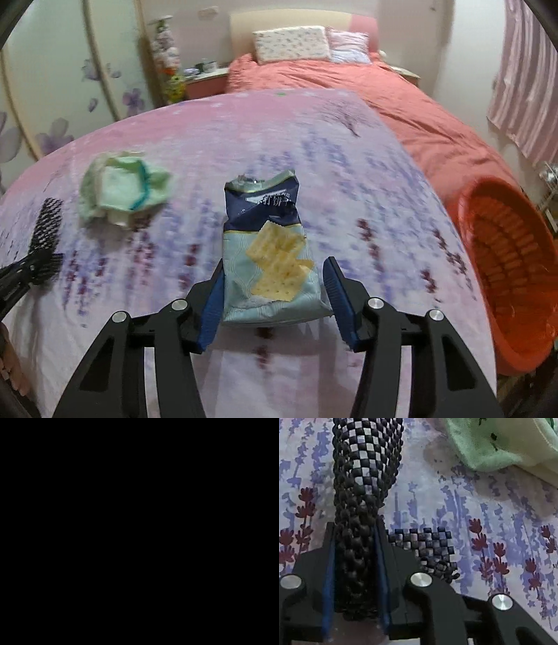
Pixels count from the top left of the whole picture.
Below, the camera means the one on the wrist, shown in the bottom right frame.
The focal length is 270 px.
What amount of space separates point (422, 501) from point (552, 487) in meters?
0.105

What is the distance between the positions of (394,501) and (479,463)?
58mm

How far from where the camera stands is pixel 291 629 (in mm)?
63

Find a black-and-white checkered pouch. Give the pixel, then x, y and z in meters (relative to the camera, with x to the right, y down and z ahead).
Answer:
(365, 463), at (-0.022, -0.028, 0.107)

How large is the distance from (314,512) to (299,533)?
14 mm

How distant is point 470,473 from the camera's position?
0.546 ft

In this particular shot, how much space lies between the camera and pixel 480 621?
75 millimetres

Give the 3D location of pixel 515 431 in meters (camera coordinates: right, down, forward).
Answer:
(0.064, -0.058, 0.152)

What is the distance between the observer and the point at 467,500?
6.14 inches

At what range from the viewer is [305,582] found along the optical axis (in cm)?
7.4

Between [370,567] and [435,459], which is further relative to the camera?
[435,459]

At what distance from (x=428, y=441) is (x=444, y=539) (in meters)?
0.074

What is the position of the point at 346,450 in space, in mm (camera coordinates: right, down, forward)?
(-31, -34, 108)

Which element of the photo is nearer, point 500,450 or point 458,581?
point 458,581

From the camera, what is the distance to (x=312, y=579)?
7.9 cm

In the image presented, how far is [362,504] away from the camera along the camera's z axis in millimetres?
104

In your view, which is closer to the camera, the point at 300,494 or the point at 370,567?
the point at 370,567

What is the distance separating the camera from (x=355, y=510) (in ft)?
0.340
